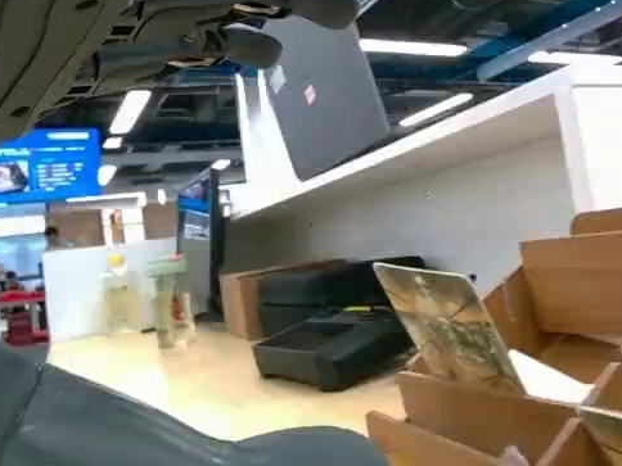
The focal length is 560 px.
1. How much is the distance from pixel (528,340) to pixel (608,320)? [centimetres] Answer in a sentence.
A string stretched from pixel (528,340) to pixel (608,320) would measure 4.4 centimeters.
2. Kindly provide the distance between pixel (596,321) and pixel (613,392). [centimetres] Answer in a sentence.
The actual distance between pixel (596,321) and pixel (613,392) is close to 10.3 centimeters.
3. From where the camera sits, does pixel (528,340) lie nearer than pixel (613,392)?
no
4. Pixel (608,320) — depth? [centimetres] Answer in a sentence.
From the lens, pixel (608,320) is about 25.3 centimeters away.
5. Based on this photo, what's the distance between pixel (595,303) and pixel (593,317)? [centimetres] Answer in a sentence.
The distance from pixel (595,303) to pixel (593,317) is 0.8 centimeters.
